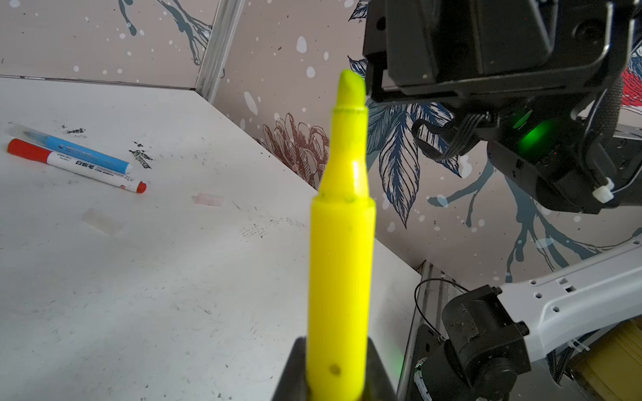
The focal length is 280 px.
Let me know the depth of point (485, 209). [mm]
574mm

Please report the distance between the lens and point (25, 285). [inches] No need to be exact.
10in

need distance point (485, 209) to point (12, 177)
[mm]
726mm

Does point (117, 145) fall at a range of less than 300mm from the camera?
No

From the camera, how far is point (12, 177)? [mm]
331mm

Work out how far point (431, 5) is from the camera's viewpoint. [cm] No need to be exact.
9cm

